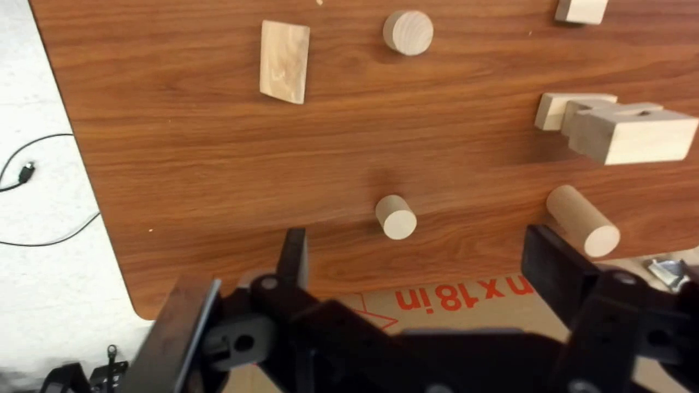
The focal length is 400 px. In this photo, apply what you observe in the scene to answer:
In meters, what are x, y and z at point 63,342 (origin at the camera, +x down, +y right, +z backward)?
(0.436, -0.864, -1.207)

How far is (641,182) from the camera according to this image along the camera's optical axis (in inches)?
15.63

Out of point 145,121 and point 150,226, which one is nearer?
point 145,121

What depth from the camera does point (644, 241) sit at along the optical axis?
433mm

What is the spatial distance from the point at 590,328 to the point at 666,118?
26.3cm

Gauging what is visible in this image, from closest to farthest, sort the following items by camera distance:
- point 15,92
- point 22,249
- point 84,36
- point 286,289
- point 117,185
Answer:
point 286,289, point 84,36, point 117,185, point 15,92, point 22,249

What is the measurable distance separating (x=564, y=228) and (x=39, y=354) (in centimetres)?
149.3

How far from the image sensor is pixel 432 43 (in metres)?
0.308

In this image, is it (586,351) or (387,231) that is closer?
(586,351)

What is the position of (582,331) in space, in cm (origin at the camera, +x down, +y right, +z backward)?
(2.8, 4.9, -8.4)

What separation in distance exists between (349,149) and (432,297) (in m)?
0.181

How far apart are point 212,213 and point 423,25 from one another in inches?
8.79

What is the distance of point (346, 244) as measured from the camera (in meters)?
0.377

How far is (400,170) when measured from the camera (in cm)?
35.1

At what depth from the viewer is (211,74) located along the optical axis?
294mm

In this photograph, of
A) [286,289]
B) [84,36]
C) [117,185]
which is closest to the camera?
[286,289]

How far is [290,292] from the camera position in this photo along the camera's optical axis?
108mm

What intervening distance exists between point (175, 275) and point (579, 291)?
33.5 cm

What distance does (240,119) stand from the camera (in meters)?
0.311

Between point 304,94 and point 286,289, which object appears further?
point 304,94

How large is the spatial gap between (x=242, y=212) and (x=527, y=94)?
0.859 feet

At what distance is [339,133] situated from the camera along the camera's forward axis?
328mm

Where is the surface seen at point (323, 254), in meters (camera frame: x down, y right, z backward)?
(0.053, -0.026, -0.378)
